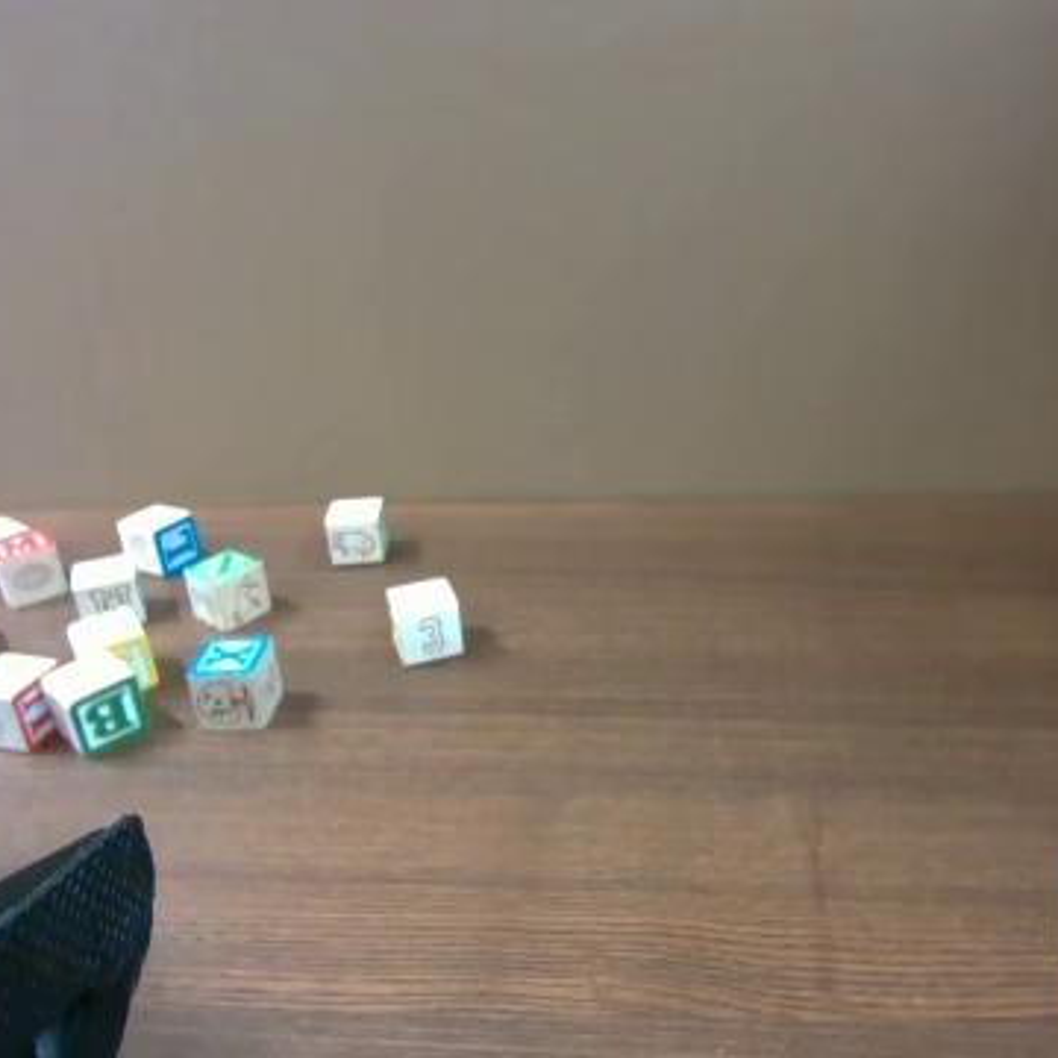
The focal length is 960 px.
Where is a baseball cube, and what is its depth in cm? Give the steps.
Pixel: (239, 665)
Endpoints: (189, 684), (280, 684)
Span in the image = 280 − 189 = 91 px
True span ≈ 3.8 cm
Distance from the camera = focal length × true span ÷ span in the image = 960 × 3.8 ÷ 91 = 40.1 cm
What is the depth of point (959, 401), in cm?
61.1
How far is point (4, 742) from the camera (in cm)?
40.6
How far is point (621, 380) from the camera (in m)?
0.61
